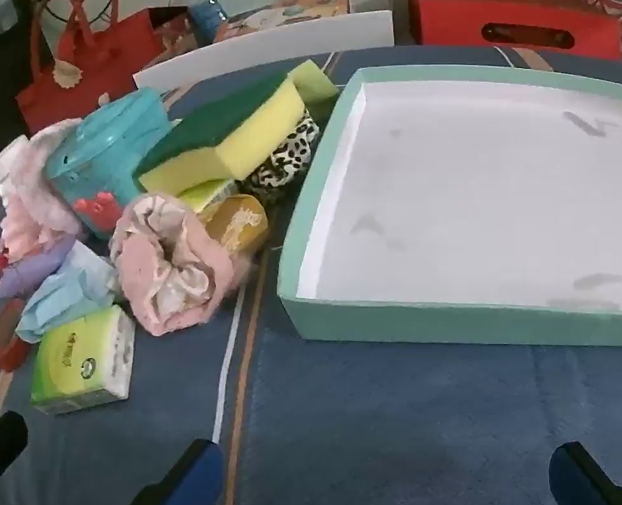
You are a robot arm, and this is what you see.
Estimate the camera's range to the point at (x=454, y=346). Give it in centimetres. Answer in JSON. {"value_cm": 14.9}
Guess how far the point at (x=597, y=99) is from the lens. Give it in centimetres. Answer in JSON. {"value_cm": 24.4}
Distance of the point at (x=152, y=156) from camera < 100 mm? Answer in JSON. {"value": false}
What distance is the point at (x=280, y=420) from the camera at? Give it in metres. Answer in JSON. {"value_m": 0.147}
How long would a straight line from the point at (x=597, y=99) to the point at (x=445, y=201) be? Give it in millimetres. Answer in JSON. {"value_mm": 191}
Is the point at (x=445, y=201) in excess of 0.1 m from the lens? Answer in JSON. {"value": true}
